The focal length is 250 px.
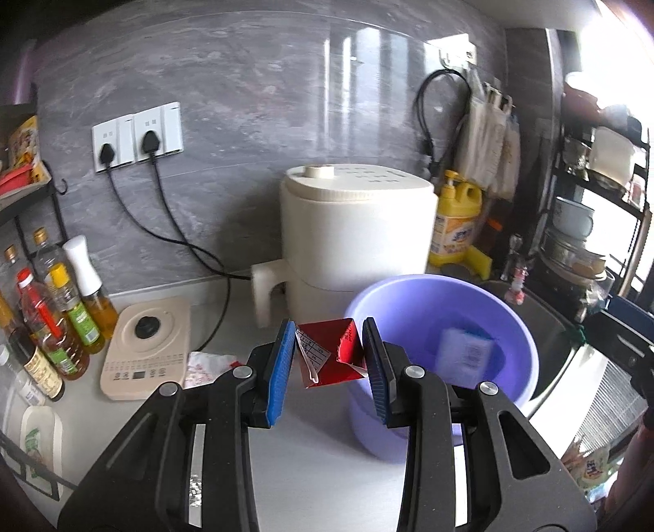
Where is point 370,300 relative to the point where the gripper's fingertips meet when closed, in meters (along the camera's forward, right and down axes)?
(0.117, 0.045, 0.003)

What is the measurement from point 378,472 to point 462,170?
23.62 inches

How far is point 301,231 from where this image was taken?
28.8 cm

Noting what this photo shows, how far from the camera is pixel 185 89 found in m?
0.287

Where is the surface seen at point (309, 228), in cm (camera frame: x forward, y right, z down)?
(27.3, -1.8, -3.7)

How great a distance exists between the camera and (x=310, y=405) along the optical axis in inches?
11.70

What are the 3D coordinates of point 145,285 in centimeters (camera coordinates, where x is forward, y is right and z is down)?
(41.6, -36.9, 4.8)

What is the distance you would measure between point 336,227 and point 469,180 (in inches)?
17.28

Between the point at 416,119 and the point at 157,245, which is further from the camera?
the point at 416,119

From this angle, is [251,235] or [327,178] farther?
[251,235]

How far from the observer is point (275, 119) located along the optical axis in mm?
373

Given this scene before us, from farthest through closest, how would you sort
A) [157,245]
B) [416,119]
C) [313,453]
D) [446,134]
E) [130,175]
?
1. [446,134]
2. [416,119]
3. [157,245]
4. [130,175]
5. [313,453]

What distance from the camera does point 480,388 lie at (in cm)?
6.3

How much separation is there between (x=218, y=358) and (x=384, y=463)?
0.890 ft

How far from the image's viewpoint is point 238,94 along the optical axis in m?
0.327

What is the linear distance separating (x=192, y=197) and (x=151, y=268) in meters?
0.168

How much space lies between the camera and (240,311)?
455mm

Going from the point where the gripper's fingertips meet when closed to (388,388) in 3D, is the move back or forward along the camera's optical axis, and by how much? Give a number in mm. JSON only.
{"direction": "back", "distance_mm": 59}

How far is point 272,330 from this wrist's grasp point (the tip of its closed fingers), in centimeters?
31.0

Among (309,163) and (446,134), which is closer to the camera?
(309,163)

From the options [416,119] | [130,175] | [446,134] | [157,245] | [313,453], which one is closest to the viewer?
[313,453]

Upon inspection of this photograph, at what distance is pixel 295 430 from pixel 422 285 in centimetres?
23.8

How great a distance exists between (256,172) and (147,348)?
35.4cm

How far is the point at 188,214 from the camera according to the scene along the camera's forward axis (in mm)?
394

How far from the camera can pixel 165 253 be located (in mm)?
406

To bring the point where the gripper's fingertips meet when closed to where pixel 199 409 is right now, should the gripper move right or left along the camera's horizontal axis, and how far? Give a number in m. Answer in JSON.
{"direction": "left", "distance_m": 0.041}

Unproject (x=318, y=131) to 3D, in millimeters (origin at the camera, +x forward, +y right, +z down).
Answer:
(411, -14, -236)
